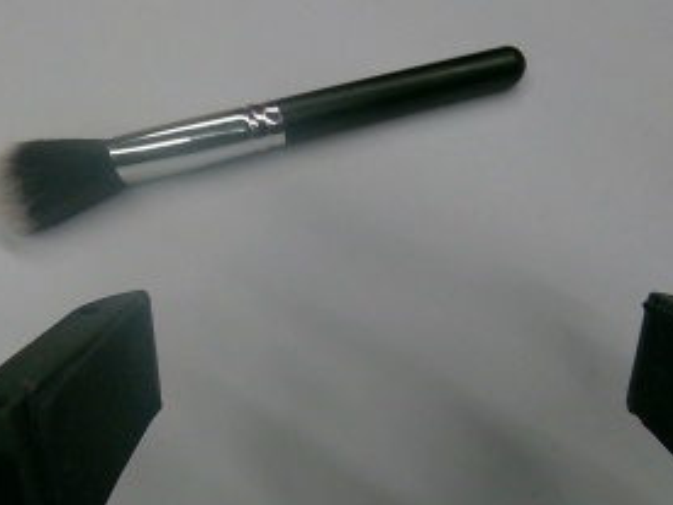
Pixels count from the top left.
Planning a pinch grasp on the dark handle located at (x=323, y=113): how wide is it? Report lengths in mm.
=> About 11 mm, judging by the image.
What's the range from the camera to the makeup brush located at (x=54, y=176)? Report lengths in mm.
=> Estimated at 133 mm.
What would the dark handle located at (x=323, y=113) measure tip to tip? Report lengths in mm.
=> 70 mm or so.
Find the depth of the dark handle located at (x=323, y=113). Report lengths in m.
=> The depth is 0.144 m.
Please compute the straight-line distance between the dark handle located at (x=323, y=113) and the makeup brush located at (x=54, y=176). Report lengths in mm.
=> That's roughly 71 mm.
